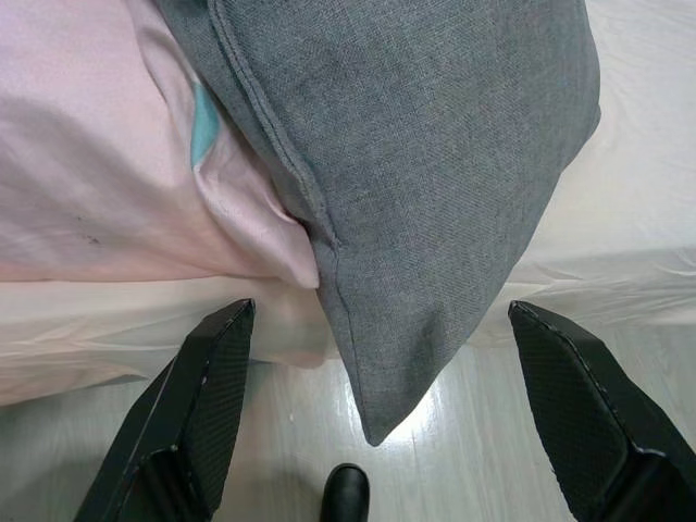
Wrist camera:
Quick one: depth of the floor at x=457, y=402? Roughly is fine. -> Depth: 72 cm.
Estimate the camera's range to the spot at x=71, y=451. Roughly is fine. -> 68 cm from the camera.
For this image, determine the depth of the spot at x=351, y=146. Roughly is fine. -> Its depth is about 15 cm.
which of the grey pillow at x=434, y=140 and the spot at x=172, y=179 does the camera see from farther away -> The spot at x=172, y=179 lies farther out.
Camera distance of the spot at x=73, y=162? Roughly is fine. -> The camera is 20 cm from the spot at x=73, y=162.
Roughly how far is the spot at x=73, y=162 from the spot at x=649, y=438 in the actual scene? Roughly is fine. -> About 23 cm apart.
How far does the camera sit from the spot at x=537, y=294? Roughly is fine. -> Roughly 34 cm from the viewpoint.
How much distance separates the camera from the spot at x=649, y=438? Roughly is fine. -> 7 cm or so.
